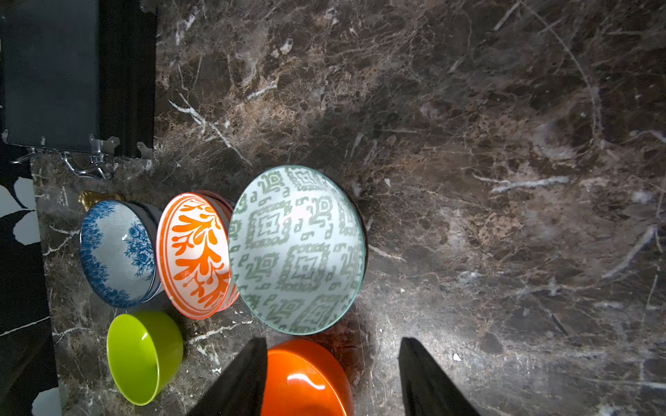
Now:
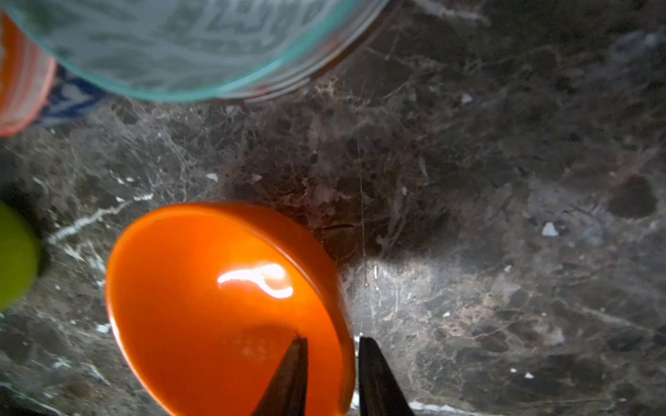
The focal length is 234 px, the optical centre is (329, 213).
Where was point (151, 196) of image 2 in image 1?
[251, 321]
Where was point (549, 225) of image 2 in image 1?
[455, 354]
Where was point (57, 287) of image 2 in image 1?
[187, 371]
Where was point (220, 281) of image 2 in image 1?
[288, 379]
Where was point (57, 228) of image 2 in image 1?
[196, 335]
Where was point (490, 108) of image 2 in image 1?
[414, 295]
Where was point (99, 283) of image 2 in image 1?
[213, 370]
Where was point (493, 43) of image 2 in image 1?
[409, 268]
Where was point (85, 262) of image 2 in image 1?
[207, 356]
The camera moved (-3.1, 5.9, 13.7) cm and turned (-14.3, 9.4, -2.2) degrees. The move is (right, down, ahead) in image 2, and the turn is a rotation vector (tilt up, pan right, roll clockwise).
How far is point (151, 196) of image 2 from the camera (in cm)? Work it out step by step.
Same point in image 1: (251, 321)
Lens distortion: small, but non-square pixels can throw off triangulation
Depth by eye: about 15.7 cm
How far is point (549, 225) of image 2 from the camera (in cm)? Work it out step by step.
Same point in image 1: (455, 354)
Lens distortion: small, but non-square pixels can throw off triangulation
Depth by eye: about 10.8 cm
